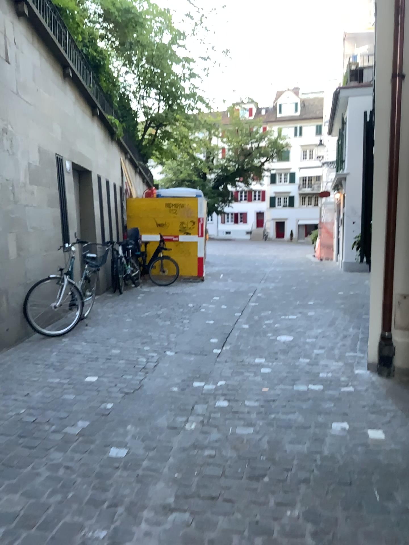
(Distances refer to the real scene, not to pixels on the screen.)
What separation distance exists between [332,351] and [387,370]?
84 centimetres

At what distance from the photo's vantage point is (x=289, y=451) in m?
2.60

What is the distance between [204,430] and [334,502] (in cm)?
101

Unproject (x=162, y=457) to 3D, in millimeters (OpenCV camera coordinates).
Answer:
(-234, 1072, 2545)

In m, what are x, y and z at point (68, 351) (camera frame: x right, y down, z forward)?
(-1.38, 0.86, 4.61)

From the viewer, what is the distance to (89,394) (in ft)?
11.3

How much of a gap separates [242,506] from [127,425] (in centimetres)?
109

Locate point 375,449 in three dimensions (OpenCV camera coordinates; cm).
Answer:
(98, 105, 260)

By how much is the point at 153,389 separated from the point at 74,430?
0.90 meters

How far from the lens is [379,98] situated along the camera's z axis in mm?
3795

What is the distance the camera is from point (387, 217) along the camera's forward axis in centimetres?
366

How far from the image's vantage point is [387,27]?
3732mm

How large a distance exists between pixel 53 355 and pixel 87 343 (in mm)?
580

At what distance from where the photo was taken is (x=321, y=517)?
78.9 inches

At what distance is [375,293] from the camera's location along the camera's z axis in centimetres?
381

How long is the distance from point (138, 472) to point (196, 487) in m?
0.33

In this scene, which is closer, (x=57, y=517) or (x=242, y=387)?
(x=57, y=517)

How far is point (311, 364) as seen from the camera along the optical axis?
4242 millimetres

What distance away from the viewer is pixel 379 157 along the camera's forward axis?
12.4 ft
